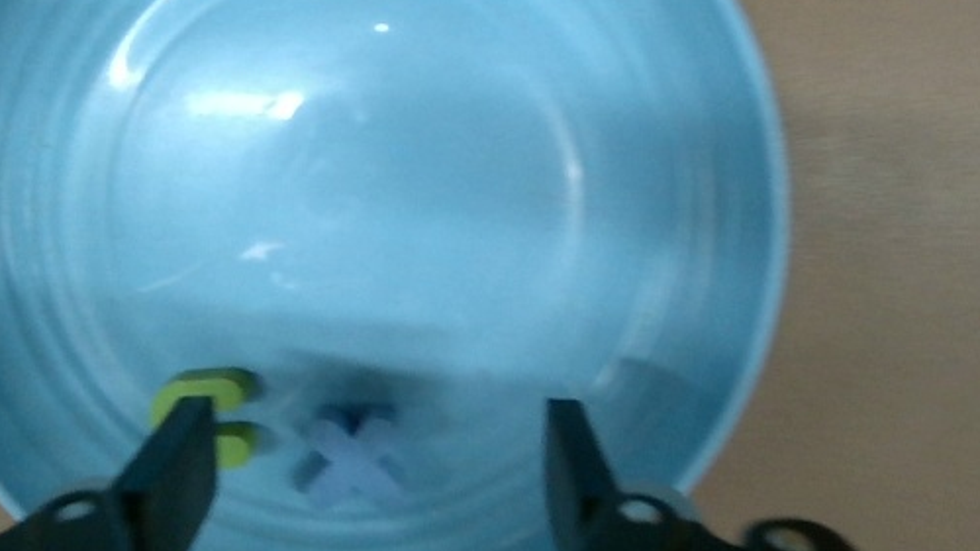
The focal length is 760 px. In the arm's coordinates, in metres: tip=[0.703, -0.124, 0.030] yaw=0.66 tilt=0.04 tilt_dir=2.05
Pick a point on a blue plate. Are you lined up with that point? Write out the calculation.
Blue plate: at (334, 83)
Where the gripper would land: (383, 416)
Gap right in the image ≈ -0.010 m
Gap up in the image ≈ 0.083 m
Image right, in the arm's axes = (cos(yaw), sin(yaw)) = (cos(0.66), sin(0.66)) = (0.790, 0.613)
Image up, in the arm's axes = (-sin(yaw), cos(yaw)) = (-0.613, 0.790)
Move = gap right × image right + gap up × image up = -0.010 × (0.790, 0.613) + 0.083 × (-0.613, 0.790) = (-0.059, 0.059) m
Target = tip + move = (0.703, -0.124) + (-0.059, 0.059) = (0.644, -0.065) m
Distance to move = √((-0.059)² + 0.059²) = 0.083 m
Lined up (within 0.02 m)? 0.083 ≥ 0.02, so no
